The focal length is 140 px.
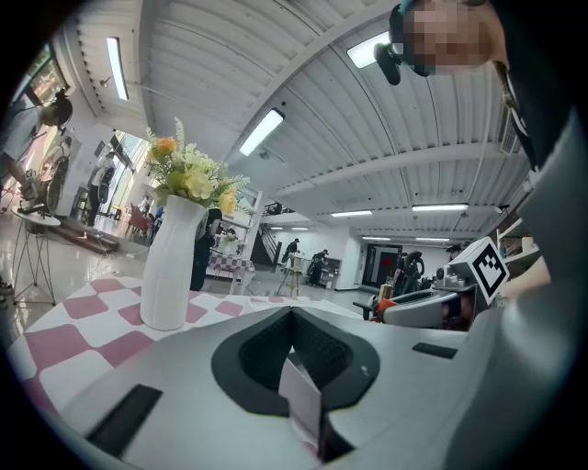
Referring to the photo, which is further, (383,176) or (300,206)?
(300,206)

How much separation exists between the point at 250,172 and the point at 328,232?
3488 millimetres

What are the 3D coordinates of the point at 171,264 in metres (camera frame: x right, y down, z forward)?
(-0.210, 0.053, 0.187)

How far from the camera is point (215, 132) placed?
7.072 feet

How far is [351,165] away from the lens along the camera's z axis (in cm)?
248.4

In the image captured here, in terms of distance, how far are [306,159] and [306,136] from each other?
0.59 meters

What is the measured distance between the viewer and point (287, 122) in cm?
185.2

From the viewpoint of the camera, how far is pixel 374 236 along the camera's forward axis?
16.702 feet

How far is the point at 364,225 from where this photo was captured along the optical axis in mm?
5336

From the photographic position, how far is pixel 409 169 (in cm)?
202.6

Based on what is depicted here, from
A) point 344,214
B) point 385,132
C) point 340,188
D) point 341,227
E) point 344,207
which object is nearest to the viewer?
point 385,132

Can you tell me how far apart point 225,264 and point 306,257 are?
3.95 m

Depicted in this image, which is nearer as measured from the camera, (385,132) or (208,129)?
(385,132)

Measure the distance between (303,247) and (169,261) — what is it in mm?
5402

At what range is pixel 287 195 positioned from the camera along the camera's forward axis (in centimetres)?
447.8

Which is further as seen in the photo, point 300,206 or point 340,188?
point 300,206

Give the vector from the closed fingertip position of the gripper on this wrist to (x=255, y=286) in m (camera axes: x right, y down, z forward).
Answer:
(-1.032, 1.339, 3.303)

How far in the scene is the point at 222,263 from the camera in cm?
174.4

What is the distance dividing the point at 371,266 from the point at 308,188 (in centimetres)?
423.5

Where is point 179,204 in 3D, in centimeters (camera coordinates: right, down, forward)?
(-19.8, -5.0, 19.5)

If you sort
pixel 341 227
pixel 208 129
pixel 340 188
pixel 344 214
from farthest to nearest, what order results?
pixel 341 227 → pixel 344 214 → pixel 340 188 → pixel 208 129

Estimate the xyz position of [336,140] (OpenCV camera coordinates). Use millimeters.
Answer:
(691, -1549, 2010)

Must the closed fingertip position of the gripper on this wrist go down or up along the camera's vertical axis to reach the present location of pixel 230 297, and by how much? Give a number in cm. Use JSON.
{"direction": "down", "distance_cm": 17.1}

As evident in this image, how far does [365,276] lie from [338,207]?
3192 millimetres

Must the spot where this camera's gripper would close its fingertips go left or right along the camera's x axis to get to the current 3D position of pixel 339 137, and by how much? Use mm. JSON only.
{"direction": "right", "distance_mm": 705}

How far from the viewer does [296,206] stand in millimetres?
4721

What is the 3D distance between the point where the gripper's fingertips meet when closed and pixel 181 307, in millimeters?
253
